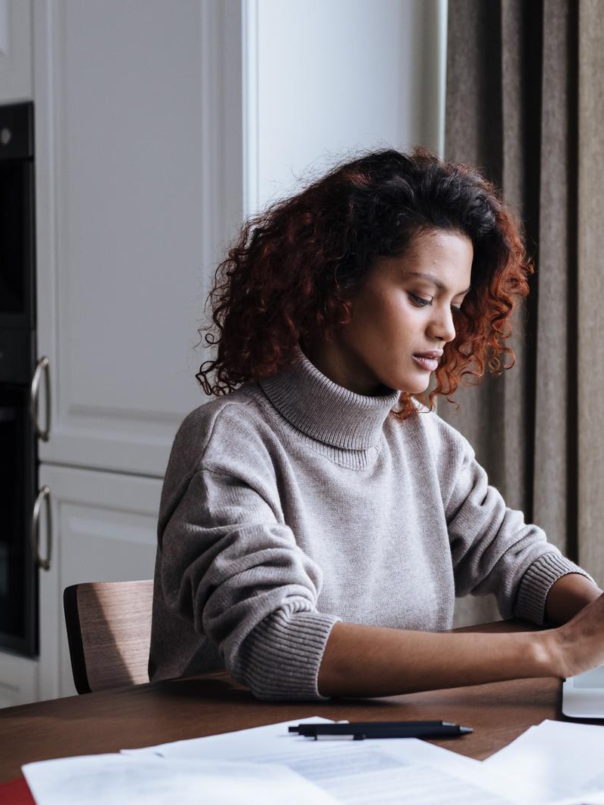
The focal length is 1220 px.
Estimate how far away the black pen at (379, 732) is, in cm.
99.4
